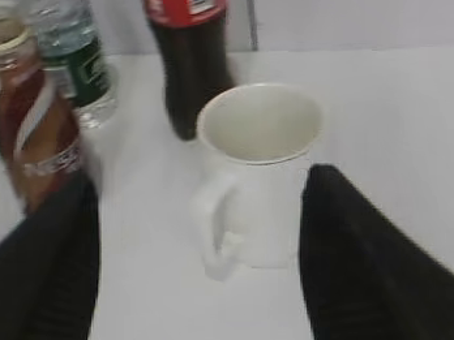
The side offset from the fingertips to the smooth white mug at pixel column 257, row 173 works out to 3.5 centimeters to the right.
Moving straight along its axis, the tool tip reaches the level of the smooth white mug at pixel column 257, row 173 after 21.0 centimeters.
